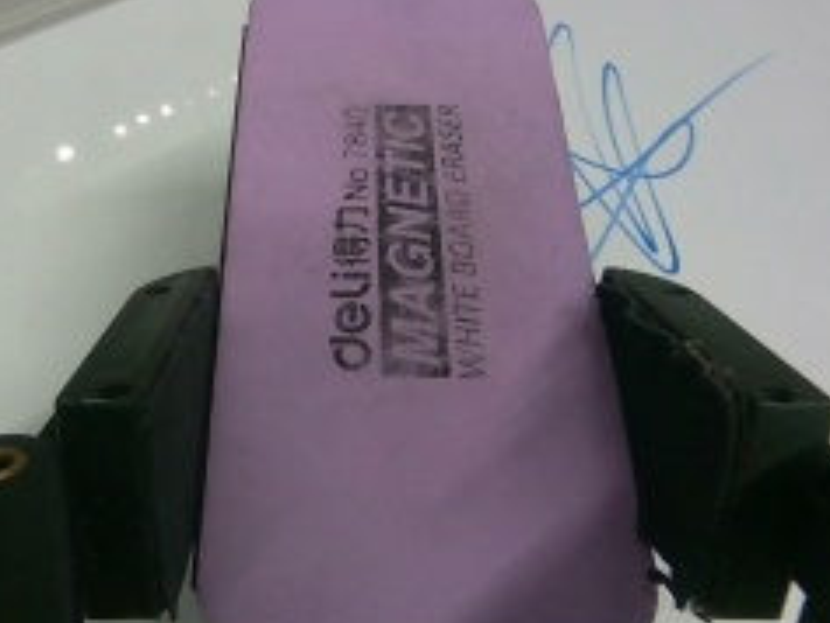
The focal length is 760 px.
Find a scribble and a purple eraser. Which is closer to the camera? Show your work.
Scribble: at (621, 166), depth ~ 19.9 cm
Purple eraser: at (422, 554), depth ~ 7.7 cm
Depths: 7.7 < 19.9
Closer to the camera: purple eraser
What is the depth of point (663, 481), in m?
0.077
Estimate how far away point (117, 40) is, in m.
0.200
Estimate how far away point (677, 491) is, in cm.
7.5
